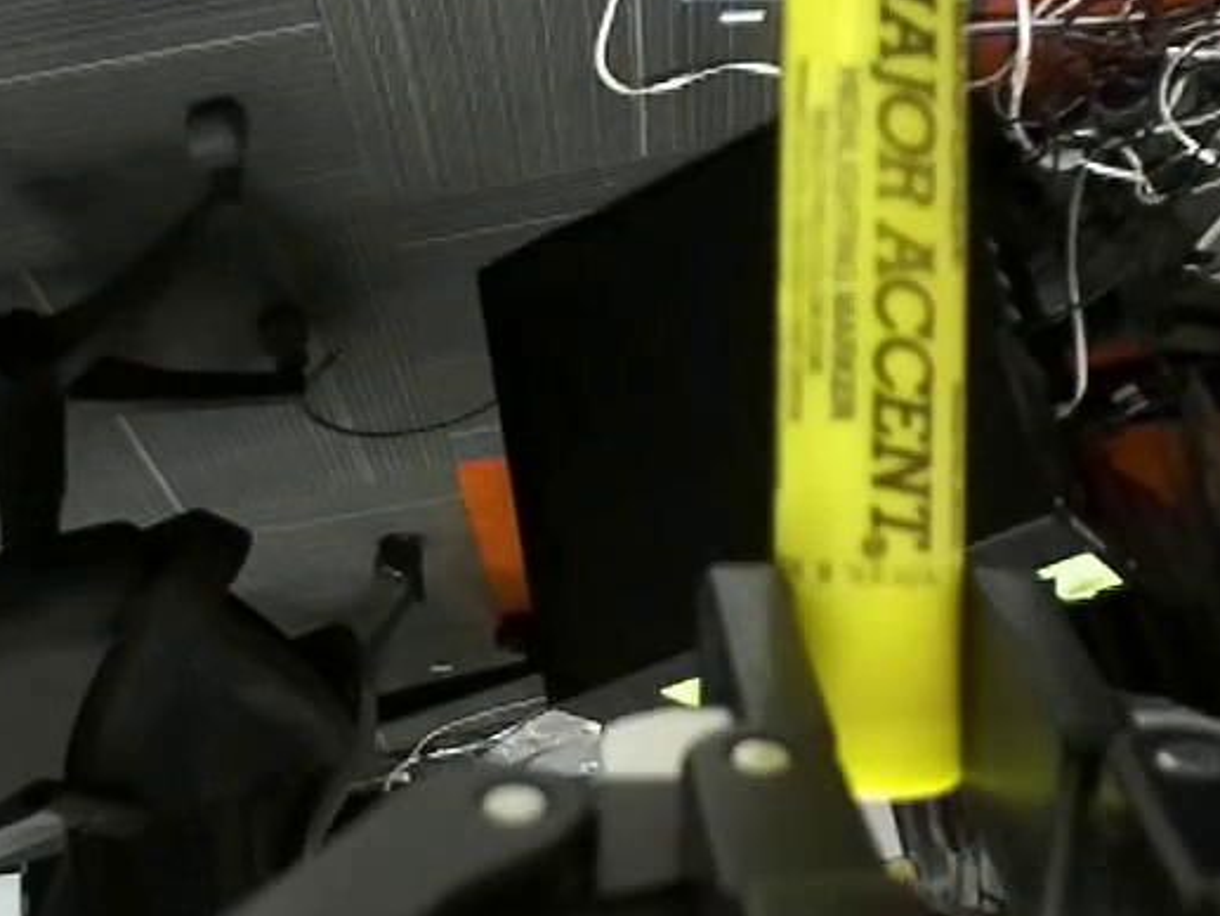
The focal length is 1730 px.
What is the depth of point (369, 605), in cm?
270.5
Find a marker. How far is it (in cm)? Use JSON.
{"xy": [876, 182], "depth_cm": 16.4}
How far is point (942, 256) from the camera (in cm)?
16.4
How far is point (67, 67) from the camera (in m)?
1.533
